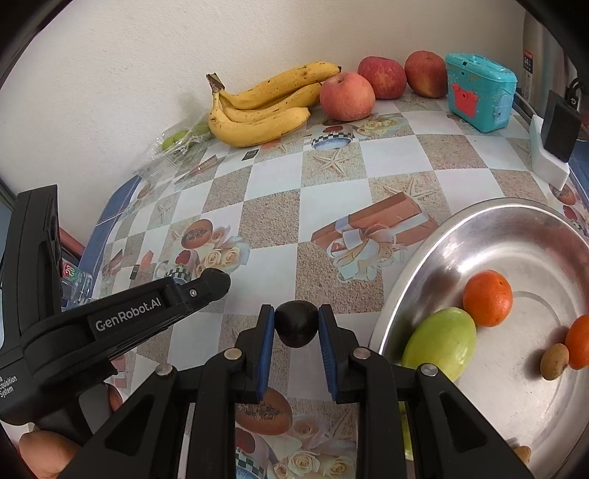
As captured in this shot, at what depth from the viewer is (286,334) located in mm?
114

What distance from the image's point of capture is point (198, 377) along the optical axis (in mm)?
67

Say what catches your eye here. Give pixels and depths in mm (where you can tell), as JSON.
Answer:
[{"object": "green fruit", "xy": [440, 342], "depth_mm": 89}, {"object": "teal box", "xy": [478, 96]}, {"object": "metal plate", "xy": [478, 212], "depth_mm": 110}, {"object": "small brown fruit", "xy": [554, 361]}, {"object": "black block", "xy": [550, 147]}]

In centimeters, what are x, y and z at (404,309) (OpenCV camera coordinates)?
(6.2, 3.1, 11.3)

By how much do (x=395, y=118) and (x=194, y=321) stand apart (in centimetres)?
32.5

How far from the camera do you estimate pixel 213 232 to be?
0.792 feet

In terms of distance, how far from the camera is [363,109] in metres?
0.225

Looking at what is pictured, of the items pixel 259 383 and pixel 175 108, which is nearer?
pixel 259 383

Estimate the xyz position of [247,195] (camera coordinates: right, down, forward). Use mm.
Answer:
(-51, -65, 244)

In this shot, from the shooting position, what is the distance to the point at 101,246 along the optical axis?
406 mm

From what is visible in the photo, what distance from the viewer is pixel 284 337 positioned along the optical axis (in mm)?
116

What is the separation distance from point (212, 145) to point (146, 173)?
0.181 metres

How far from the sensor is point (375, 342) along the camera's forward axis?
106mm

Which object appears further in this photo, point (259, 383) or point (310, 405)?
point (310, 405)

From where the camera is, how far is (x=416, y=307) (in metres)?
0.118

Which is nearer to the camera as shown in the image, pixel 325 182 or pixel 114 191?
pixel 325 182

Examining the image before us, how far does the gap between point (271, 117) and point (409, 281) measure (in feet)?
0.871

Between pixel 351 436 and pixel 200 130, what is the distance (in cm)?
46.0
